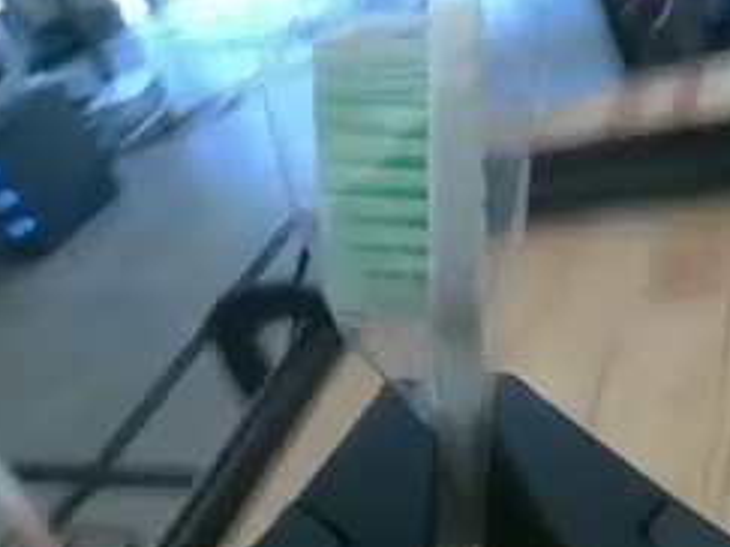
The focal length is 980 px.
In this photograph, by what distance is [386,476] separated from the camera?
8.0cm

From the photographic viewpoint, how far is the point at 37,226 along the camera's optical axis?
3.371 meters

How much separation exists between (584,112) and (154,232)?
103.49 inches

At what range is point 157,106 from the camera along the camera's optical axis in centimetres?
435.2

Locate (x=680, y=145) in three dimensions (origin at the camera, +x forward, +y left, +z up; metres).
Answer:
(0.615, -0.200, 0.082)

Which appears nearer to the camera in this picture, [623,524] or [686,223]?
[623,524]

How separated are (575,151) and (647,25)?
1.738 meters

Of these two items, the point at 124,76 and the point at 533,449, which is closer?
the point at 533,449

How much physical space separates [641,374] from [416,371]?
15.83 inches

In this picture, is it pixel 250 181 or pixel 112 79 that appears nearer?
pixel 250 181

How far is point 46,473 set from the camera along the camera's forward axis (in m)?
2.227

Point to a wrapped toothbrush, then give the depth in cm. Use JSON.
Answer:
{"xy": [395, 205], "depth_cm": 9.7}

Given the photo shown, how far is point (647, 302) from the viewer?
52.2cm

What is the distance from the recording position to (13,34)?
369.0 centimetres

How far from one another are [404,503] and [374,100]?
0.137 ft

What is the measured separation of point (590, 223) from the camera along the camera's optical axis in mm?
611

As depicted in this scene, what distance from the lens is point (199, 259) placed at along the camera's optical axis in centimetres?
290.6

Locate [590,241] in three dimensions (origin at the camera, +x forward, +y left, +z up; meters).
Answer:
(0.594, -0.137, 0.020)
